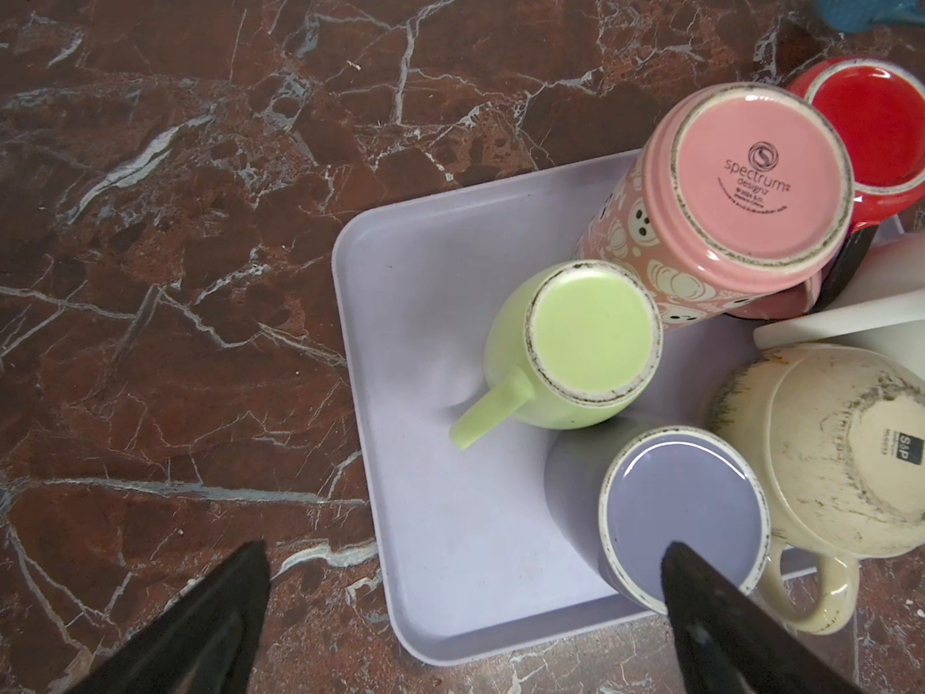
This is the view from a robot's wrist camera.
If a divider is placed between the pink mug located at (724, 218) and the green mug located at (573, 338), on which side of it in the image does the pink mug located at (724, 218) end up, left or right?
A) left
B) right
B)
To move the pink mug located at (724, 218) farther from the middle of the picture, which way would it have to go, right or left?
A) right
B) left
A)
